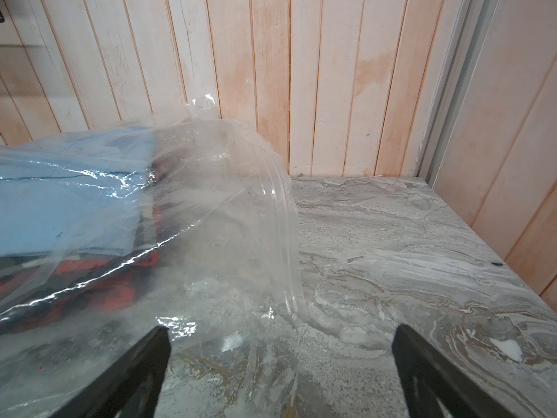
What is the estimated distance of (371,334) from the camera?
0.213 meters

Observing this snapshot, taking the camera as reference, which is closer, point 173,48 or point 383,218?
point 383,218

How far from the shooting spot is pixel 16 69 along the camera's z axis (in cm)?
45.6

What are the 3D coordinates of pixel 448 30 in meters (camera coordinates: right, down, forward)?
(0.267, -0.261, 0.356)

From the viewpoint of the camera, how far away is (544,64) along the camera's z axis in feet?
0.846

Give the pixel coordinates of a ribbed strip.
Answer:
(288, 235)

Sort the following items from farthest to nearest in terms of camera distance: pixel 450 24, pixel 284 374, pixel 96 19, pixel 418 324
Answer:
pixel 96 19
pixel 450 24
pixel 418 324
pixel 284 374

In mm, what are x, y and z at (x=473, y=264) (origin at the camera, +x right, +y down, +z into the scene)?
(239, 64, 281)

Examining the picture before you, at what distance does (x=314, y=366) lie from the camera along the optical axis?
194 mm

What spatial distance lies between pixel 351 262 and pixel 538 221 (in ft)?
0.723

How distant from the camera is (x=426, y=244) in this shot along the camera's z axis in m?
0.311

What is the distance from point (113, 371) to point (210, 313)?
177mm

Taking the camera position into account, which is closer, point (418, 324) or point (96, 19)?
point (418, 324)

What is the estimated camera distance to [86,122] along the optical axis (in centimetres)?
50.5

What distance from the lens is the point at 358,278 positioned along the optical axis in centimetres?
26.6

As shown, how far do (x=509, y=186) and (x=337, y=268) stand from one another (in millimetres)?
256

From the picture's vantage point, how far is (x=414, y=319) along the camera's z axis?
0.732ft

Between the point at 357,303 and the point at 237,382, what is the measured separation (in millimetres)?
130
